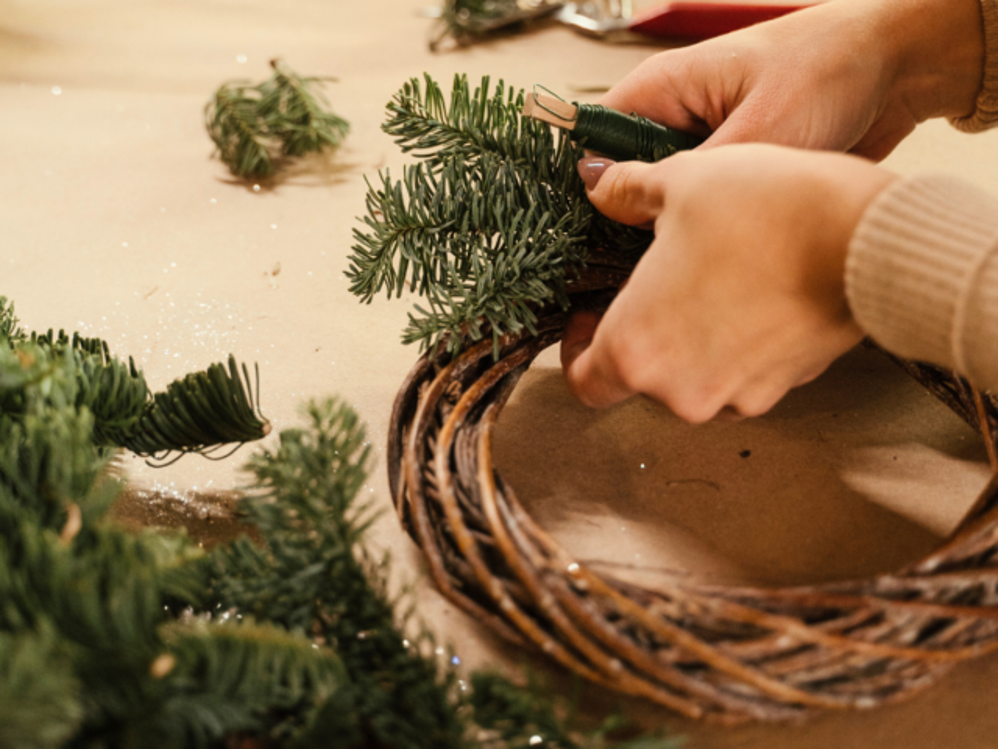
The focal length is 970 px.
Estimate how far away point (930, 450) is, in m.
0.301
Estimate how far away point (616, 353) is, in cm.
26.7
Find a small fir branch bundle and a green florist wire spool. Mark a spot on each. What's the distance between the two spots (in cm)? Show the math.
Small fir branch bundle: at (479, 216), depth ~ 29.1 cm
Green florist wire spool: at (608, 128), depth ~ 29.4 cm
Difference in the image plane ~ 4.7 cm
Depth difference = 29.4 - 29.1 = 0.3 cm
Distance = sqrt(difference in the image plane**2 + depth difference**2) = sqrt(4.7**2 + 0.3**2) = 4.7 cm
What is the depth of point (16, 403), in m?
0.236
